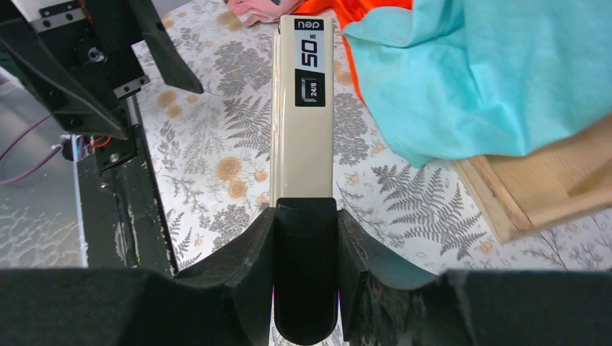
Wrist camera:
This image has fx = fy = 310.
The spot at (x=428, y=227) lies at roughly 15.0in from the camera.
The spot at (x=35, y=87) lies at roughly 10.6in from the camera.
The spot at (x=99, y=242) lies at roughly 18.1in from the camera.
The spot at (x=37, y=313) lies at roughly 1.2in from the camera.
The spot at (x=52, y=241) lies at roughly 18.9in from the camera.
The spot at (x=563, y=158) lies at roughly 14.9in from the camera.
